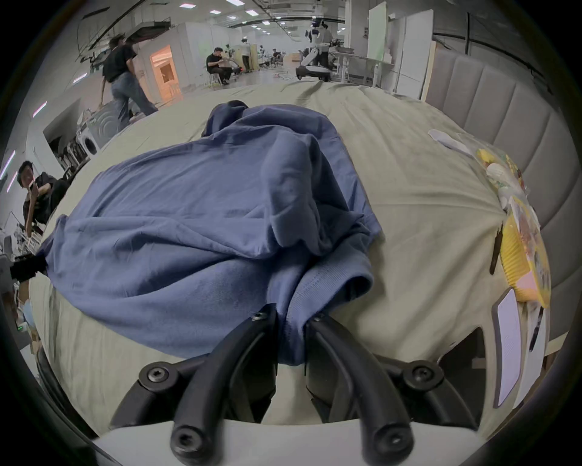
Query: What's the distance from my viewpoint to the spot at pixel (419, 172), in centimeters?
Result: Approximately 20 centimeters.
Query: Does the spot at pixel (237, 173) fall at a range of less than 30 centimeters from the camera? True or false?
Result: True.
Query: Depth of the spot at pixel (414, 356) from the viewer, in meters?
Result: Approximately 0.09 meters.
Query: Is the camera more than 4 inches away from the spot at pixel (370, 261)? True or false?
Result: True.
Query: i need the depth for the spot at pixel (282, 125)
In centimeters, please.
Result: Approximately 21 centimeters.
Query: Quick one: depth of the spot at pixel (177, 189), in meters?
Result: Approximately 0.18 meters.
